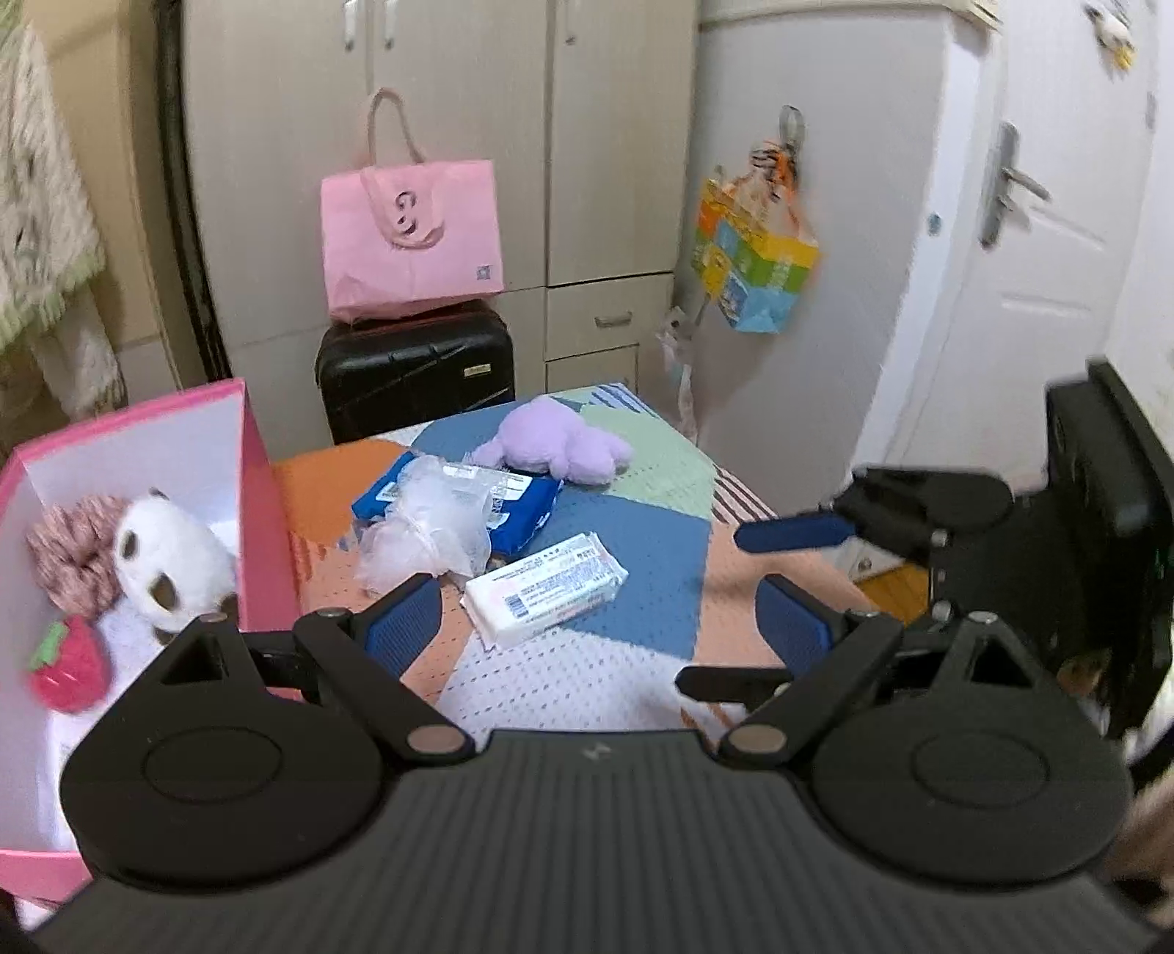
For the colourful bag at [753, 257] to reach the location of the blue pack at [525, 507], what distances along the camera's left/right, up/down and forward/back are needed? (in millimeters) A rough figure will do. Count right and down and forward as positive. (-315, +364, -505)
The colourful bag at [753, 257] is fixed in place. Closer to the camera or farther from it: which way does the white tissue pack at [547, 588] have to go to reach it? farther
In the wrist camera image, does the white plush at [169, 566] need to be moved right or left to be at the purple plush at [555, 441]? right
